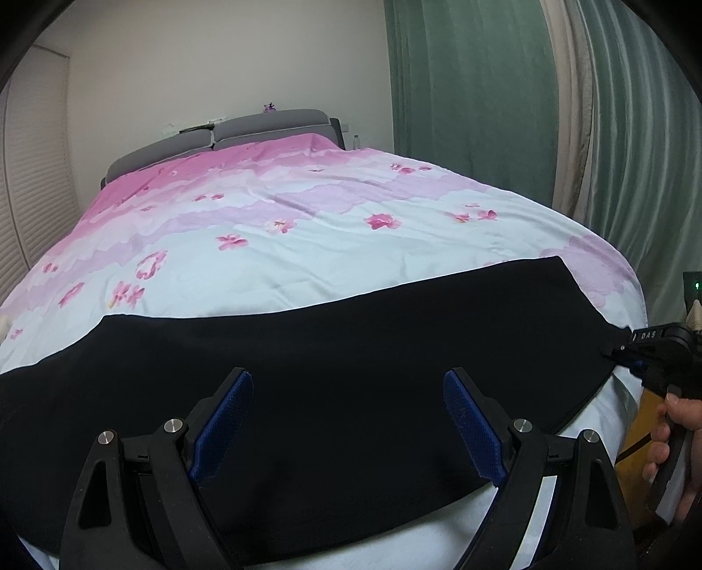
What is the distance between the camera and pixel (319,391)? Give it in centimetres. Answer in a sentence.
Seen from the camera, pixel (319,391) lies at a depth of 18.8cm.
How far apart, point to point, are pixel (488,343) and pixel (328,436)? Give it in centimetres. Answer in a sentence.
From pixel (488,343) to pixel (328,436) it is 15.6cm.
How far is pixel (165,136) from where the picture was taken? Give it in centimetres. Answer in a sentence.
The camera sees pixel (165,136) at a depth of 148.7cm.
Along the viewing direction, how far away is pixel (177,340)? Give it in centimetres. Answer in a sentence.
In camera coordinates, pixel (177,340) has a depth of 21.0cm.
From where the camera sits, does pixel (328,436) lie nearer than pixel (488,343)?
Yep
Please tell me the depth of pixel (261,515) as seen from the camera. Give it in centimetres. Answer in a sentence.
Pixel (261,515) has a depth from the camera of 11.7cm.
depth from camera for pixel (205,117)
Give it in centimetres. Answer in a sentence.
From where the picture was taken, pixel (205,117) is about 156.0cm away.
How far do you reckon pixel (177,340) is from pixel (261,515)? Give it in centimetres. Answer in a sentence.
Going straight from pixel (177,340) to pixel (261,515) covers 16.7cm.
